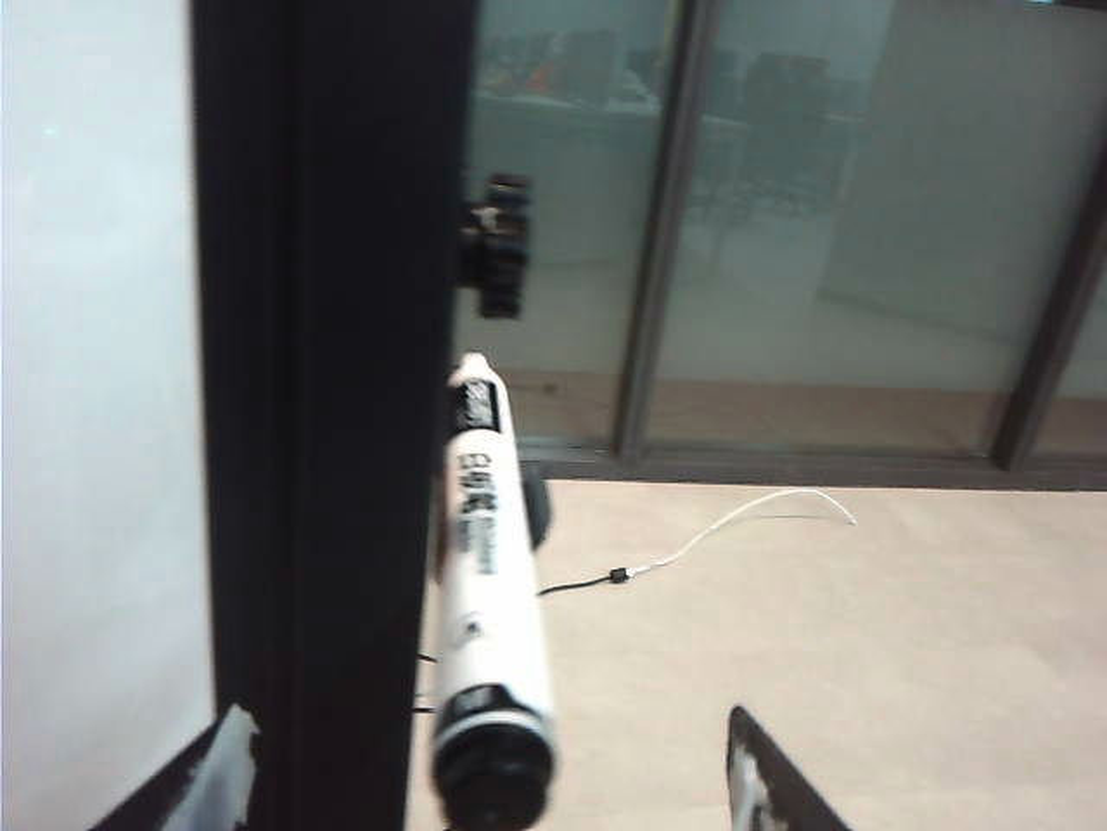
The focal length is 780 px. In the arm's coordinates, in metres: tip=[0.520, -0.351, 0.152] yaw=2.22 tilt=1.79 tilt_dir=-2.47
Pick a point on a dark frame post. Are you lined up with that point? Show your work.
Dark frame post: pixel (338, 399)
Spot straight below the gripper: (489, 719)
Gap right in the picture ~ -0.026 m
Gap up in the picture ~ 0.026 m
Picture right, in the arm's axes = (cos(yaw), sin(yaw)) = (cos(2.22), sin(2.22)) = (-0.605, 0.797)
Picture up, in the arm's axes = (-sin(yaw), cos(yaw)) = (-0.797, -0.605)
Move = gap right * picture right + gap up * picture up = -0.026 * (-0.605, 0.797) + 0.026 * (-0.797, -0.605) = (-0.005, -0.036) m
Target = tip + move = (0.520, -0.351) + (-0.005, -0.036) = (0.515, -0.387) m
Distance to move = sqrt((-0.005)**2 + (-0.036)**2) = 0.036 m
Lined up (within 0.02 m)? 0.036 >= 0.02, so no
